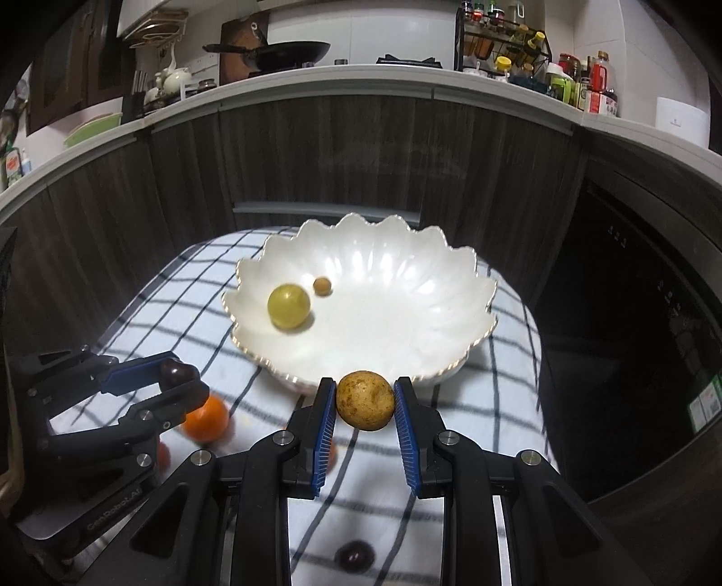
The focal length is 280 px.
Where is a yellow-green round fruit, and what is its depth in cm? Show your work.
Pixel: (289, 304)
Edges: (282, 285), (296, 327)
Apparent size = sqrt((296 - 282)**2 + (327 - 285)**2) = 44 px
Physical size ~ 4.8 cm
Distance = focal length * physical size / apparent size = 280 * 4.8 / 44 = 30.5 cm
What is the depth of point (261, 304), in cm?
30.5
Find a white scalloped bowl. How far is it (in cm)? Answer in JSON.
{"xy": [407, 306], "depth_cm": 34.3}
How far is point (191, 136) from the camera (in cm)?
62.3
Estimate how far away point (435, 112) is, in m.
0.505
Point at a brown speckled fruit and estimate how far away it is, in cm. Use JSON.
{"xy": [364, 395], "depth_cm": 10.9}
